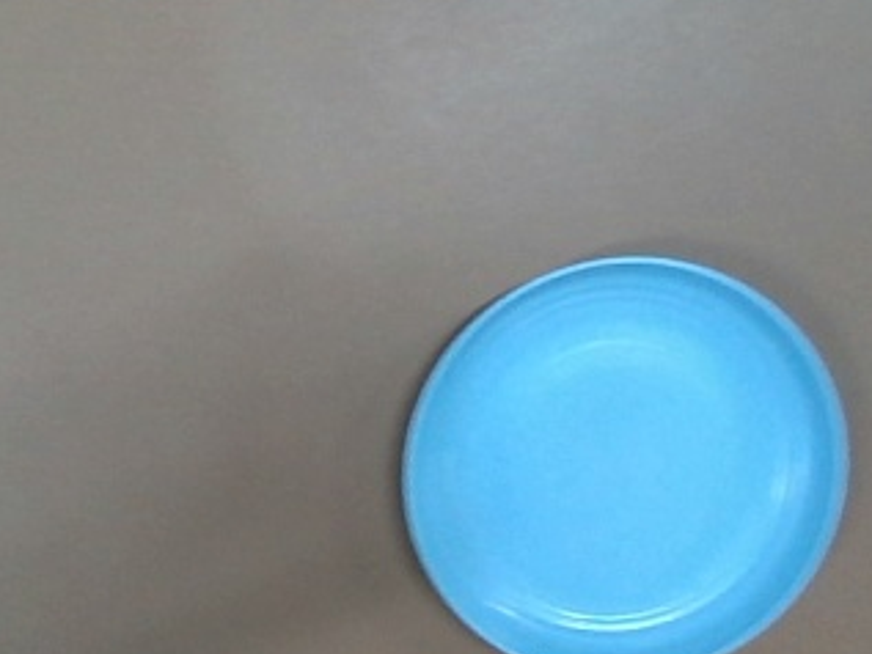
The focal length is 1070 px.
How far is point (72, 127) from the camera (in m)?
0.469
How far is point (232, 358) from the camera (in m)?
0.491
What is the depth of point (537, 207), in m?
0.478
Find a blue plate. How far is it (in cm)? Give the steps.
Position in the image: (628, 432)
Edge pixels: (405, 469), (845, 469)
Apparent span = 845 - 405 = 440 px
True span ≈ 19.8 cm
Distance from the camera = focal length × true span / apparent span = 1070 × 19.8 / 440 = 48.1 cm
